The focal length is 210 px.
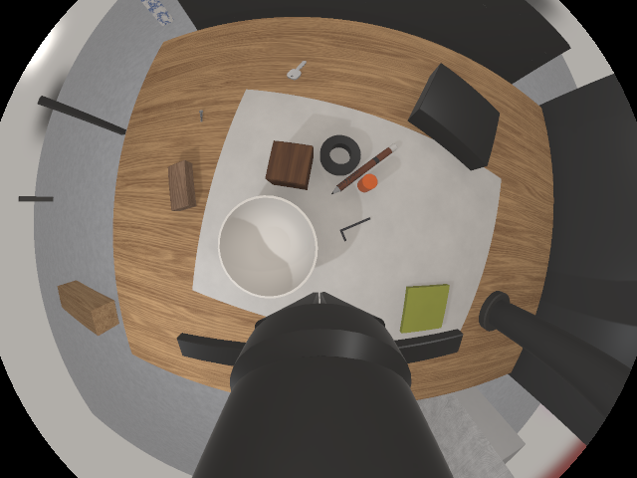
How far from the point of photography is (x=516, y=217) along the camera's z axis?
1.039 feet

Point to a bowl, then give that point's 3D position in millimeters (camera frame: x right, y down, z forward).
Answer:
(268, 246), at (-76, 11, 313)

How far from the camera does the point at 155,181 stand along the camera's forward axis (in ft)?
1.00

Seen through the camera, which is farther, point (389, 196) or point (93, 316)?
point (93, 316)

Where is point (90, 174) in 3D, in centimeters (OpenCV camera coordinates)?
(-200.6, -56.4, 99.9)

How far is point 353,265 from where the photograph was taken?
32.1cm

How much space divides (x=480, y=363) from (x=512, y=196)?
0.40m

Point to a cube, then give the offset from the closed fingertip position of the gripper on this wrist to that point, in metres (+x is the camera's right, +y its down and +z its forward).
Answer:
(290, 164), offset (-0.037, -0.133, 0.110)

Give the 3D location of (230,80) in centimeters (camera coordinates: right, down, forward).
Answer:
(-16.2, -29.2, 28.8)

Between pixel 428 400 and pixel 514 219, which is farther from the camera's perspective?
pixel 428 400

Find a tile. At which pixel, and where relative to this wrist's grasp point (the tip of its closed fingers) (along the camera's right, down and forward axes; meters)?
(424,308), offset (0.182, 0.080, 0.175)

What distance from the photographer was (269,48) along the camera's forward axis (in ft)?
0.92

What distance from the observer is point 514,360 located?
35.6 cm

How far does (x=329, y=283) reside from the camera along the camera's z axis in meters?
0.32

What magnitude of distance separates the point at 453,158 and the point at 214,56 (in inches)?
20.10

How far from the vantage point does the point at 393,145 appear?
0.962ft

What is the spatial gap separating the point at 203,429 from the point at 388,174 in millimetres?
2496

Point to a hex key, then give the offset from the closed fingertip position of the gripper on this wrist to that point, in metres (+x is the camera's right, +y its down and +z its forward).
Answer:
(352,225), offset (0.051, -0.059, 0.168)

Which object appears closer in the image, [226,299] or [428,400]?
[226,299]

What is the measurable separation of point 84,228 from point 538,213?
2.75m

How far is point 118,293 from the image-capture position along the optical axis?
324 mm

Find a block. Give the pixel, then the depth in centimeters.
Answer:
[181, 186], 27.9 centimeters

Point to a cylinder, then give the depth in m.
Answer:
(367, 182), 0.272 m
